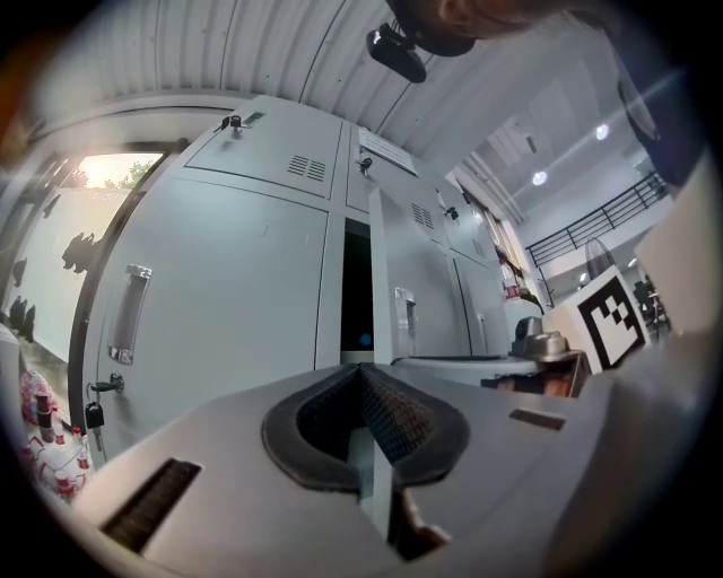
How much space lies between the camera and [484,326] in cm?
36.6

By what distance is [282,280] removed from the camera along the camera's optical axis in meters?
0.190

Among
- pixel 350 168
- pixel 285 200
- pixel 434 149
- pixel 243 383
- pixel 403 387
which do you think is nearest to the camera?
pixel 403 387

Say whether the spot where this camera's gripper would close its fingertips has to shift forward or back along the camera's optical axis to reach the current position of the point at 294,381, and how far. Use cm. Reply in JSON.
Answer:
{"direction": "back", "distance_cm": 2.8}

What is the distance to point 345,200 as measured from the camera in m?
0.286

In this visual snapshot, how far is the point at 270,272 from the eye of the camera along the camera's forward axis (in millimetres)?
186

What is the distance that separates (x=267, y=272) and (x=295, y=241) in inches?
2.29

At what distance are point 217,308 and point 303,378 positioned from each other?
13.4 centimetres

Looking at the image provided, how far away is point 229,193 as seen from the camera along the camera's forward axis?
0.189 metres

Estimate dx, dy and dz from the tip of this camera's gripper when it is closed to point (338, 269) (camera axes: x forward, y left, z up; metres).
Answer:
(0.121, 0.039, 0.077)

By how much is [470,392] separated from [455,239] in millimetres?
473

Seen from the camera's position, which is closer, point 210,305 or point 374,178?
point 210,305

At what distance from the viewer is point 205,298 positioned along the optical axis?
142 mm

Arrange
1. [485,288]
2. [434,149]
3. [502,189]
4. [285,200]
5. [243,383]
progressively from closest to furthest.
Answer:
[243,383] < [285,200] < [485,288] < [434,149] < [502,189]

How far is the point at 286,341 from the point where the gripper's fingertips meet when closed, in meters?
0.106

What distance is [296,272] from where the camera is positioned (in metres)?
0.201

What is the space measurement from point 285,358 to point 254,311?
0.060 m

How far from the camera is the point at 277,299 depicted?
0.590ft

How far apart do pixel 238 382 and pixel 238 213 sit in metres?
0.202

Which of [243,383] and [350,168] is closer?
[243,383]

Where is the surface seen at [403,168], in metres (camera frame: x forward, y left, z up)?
(0.453, -0.132, 0.362)

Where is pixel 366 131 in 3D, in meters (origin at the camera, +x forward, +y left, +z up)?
(0.457, -0.020, 0.524)

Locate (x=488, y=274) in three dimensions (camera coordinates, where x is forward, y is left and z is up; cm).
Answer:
(48.7, -42.4, 3.9)

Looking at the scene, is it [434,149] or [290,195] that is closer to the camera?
[290,195]

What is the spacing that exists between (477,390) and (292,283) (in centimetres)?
19.6

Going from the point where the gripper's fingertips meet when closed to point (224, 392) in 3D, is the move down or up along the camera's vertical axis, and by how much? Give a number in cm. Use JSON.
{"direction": "down", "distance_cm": 4.9}

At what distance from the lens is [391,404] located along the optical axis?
76 millimetres
